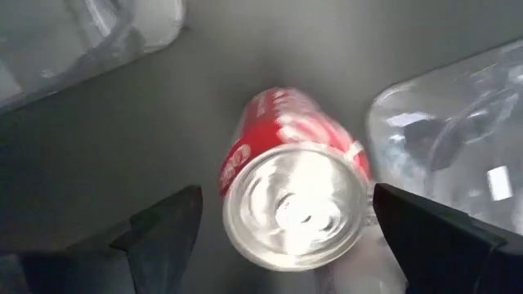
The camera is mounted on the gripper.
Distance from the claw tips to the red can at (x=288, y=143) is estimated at 0.027 meters.
